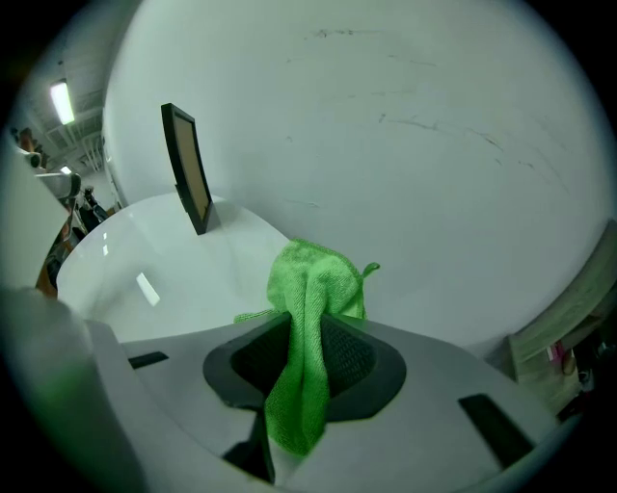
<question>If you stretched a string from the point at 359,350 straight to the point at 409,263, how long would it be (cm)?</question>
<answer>28.2 cm</answer>
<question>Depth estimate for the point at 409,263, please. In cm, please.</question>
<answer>27.5 cm</answer>
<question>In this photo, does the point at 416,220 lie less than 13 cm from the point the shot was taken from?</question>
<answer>no</answer>
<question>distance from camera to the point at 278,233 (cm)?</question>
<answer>21.8 cm</answer>
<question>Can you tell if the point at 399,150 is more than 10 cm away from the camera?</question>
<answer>yes</answer>
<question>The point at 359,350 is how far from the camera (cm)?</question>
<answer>6.4 cm</answer>
